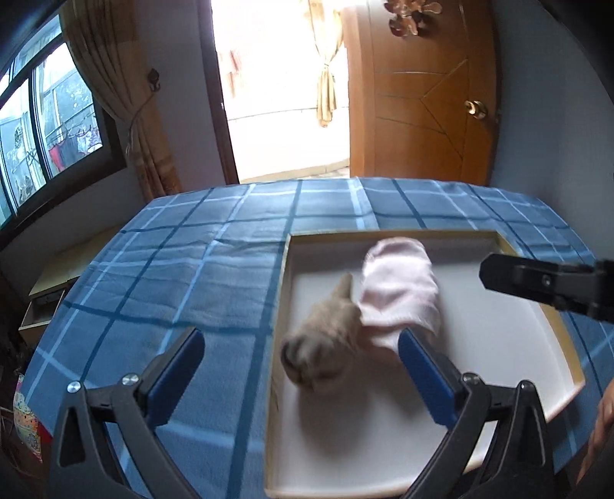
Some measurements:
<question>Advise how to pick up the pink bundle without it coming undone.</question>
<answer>Grip it gently around the middle.</answer>
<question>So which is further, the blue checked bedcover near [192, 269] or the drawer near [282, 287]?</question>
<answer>the blue checked bedcover</answer>
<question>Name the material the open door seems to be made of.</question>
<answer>Wood</answer>
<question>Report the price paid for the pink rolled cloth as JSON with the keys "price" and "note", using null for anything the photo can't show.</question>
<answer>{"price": null, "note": "The price can't be told from the photo."}</answer>
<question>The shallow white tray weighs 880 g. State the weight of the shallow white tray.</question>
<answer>880 g</answer>
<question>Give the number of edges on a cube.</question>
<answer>12 edges</answer>
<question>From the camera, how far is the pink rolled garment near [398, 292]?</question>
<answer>roughly 18.9 cm</answer>
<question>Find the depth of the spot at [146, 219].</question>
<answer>roughly 43.7 cm</answer>
